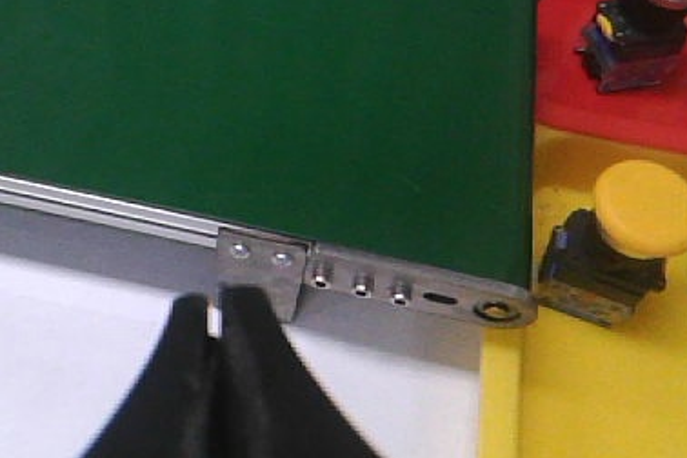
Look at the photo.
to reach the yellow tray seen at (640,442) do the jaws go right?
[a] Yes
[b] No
a
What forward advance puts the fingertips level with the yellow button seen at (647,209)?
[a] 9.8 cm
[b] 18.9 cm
b
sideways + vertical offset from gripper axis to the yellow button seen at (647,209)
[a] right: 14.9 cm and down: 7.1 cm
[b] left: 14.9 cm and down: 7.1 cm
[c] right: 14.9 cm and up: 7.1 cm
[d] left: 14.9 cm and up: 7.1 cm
a
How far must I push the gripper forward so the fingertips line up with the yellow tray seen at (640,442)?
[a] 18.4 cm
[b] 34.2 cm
a
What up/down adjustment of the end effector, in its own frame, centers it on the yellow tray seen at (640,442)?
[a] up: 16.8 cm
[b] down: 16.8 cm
b
